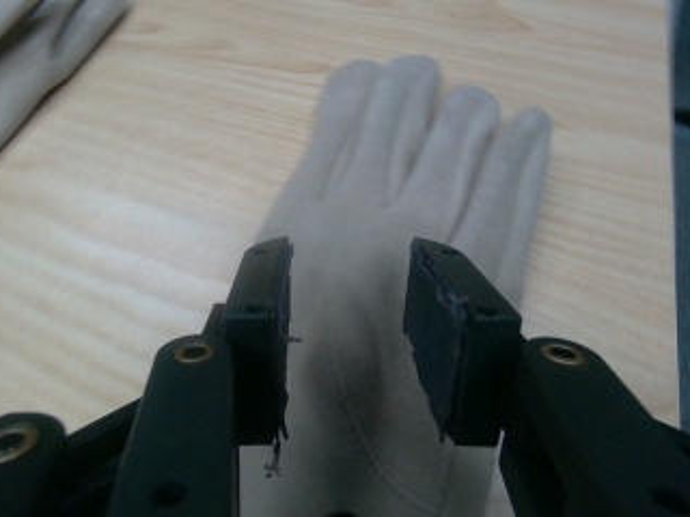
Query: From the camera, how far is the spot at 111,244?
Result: 15.3 cm
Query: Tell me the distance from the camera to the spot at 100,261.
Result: 14.9 cm
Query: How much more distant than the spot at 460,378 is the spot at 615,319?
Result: 7.7 cm
